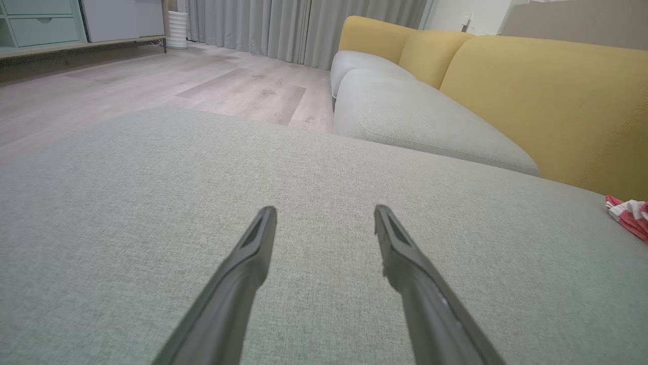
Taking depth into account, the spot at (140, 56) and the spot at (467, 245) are 290 centimeters apart.
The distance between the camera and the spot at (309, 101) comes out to 194 centimeters.
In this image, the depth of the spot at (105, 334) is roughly 14 centimeters.
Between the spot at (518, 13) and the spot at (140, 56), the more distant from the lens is the spot at (140, 56).
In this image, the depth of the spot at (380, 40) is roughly 248 centimeters.
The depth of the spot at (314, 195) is 27 centimeters.
